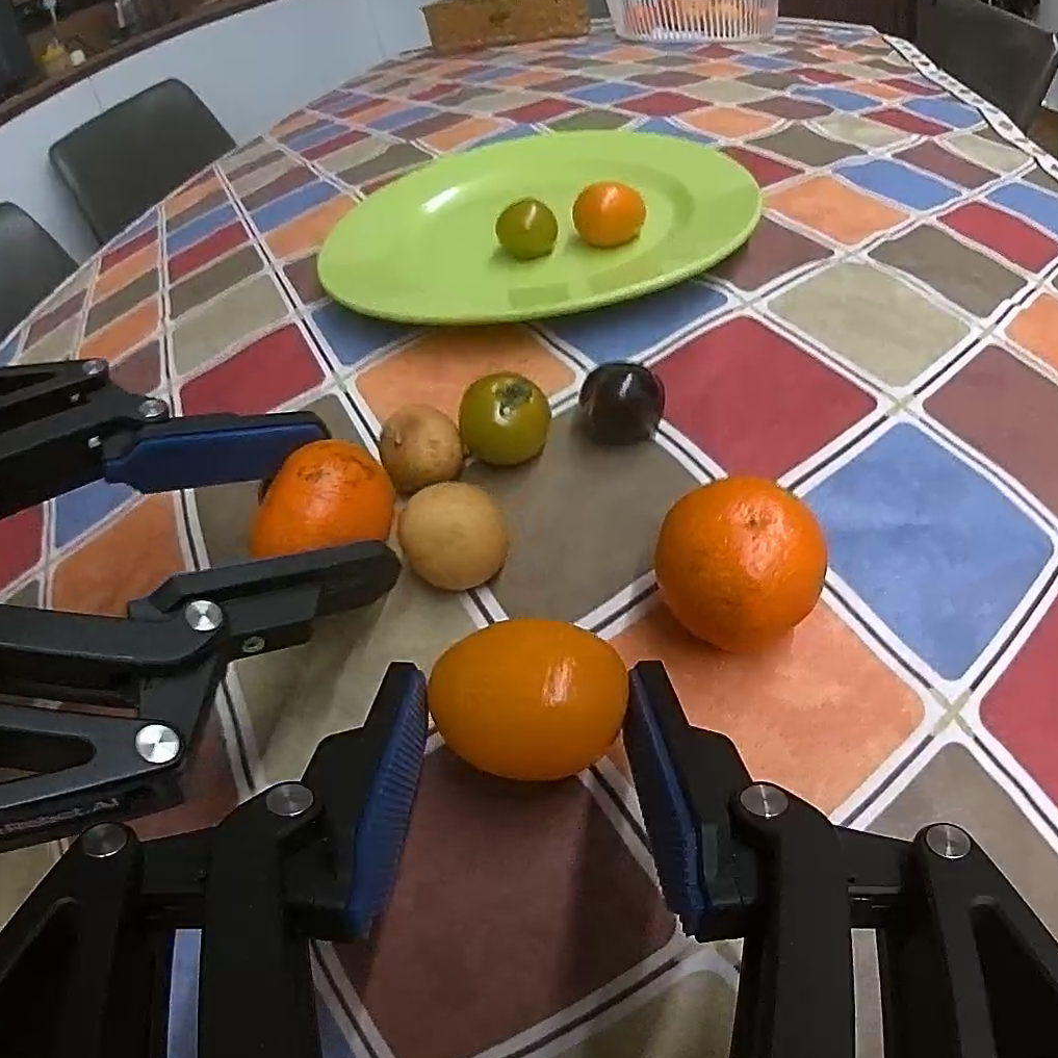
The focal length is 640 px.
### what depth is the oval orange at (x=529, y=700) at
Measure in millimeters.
104 mm.

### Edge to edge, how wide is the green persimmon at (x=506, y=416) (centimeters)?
2.7 cm.

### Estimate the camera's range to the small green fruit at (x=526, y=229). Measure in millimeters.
264 mm.

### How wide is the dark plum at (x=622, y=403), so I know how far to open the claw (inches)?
1.0 in.

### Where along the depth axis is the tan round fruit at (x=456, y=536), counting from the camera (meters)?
0.157 m.

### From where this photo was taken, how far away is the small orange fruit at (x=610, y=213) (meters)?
0.258 m.

